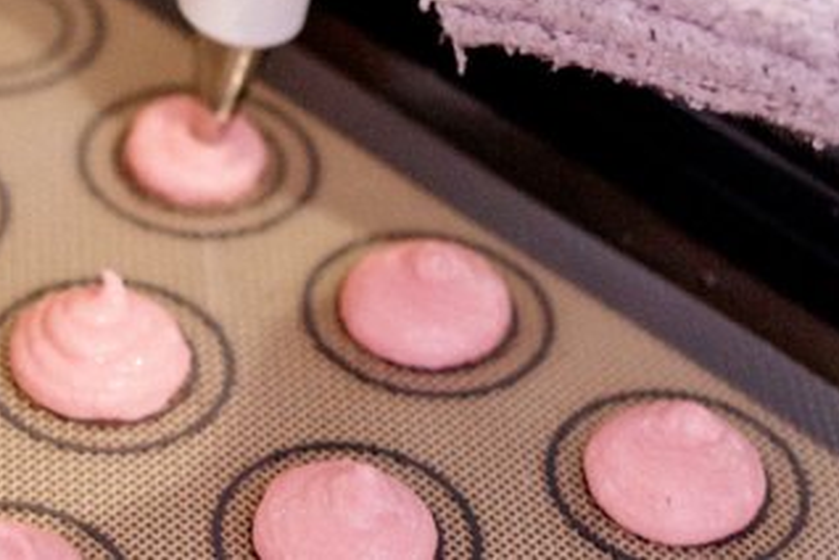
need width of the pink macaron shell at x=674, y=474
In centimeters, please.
Close to 3.7 centimeters.
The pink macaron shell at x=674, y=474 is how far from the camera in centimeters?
I'd estimate 71.7 centimeters.
